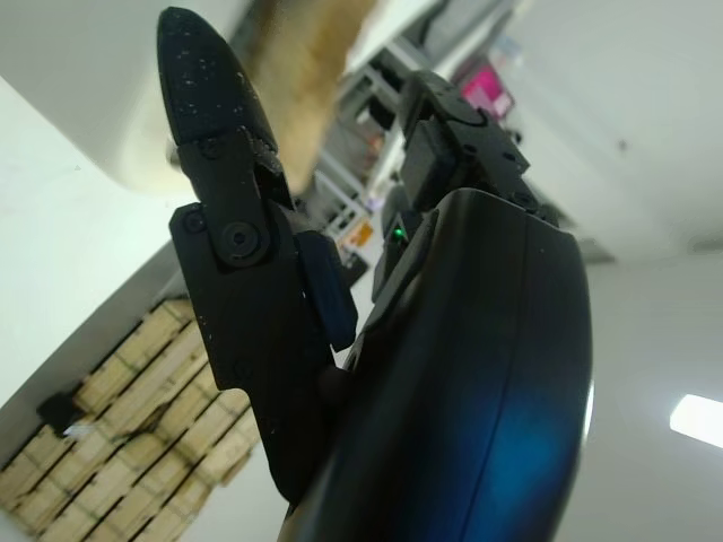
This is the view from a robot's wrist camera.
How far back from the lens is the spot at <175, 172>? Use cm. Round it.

That's 15 cm.

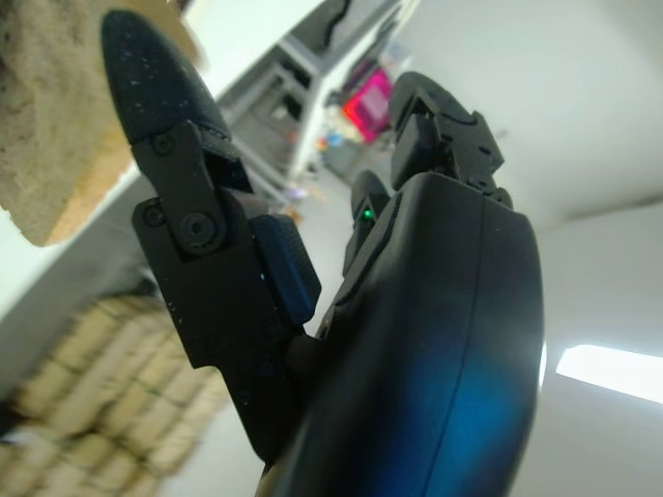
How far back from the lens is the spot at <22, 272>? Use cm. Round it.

That's 45 cm.

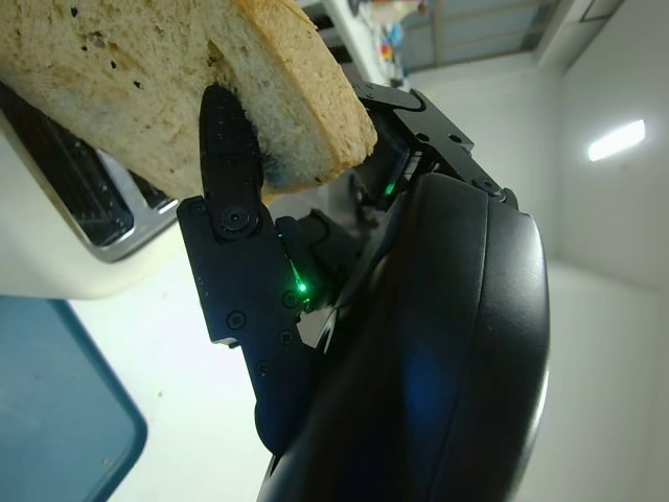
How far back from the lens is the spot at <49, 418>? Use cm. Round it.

That's 28 cm.

